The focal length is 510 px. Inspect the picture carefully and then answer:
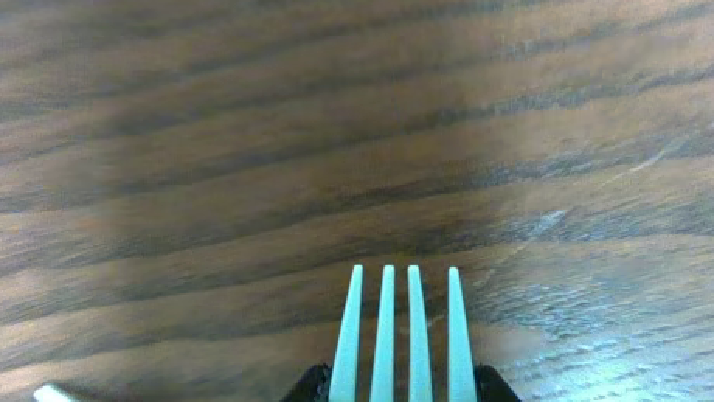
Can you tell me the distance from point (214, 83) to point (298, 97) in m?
0.02

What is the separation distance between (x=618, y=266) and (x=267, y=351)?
0.235 feet

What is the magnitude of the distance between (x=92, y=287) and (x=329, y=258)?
50 millimetres

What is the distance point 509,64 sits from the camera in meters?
0.09

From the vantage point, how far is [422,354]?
9.4 centimetres

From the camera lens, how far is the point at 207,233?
103mm

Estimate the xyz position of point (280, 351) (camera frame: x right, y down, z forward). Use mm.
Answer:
(-15, 31, 103)

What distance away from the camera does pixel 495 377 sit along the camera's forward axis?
0.275 ft

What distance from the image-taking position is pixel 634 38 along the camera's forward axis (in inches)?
3.59

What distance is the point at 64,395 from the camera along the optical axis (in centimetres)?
10.9

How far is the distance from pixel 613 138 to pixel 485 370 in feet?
0.16

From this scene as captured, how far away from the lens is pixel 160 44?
10.2 cm

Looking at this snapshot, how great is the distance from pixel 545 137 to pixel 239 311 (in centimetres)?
6.9

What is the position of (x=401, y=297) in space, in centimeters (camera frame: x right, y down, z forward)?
(0.9, 1.9, 9.9)

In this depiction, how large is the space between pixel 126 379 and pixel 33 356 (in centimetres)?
2.0

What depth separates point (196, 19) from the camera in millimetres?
101

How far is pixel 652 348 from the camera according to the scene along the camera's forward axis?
0.308 feet

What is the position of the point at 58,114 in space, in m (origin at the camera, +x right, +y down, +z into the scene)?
(-0.059, -0.017, 0.105)
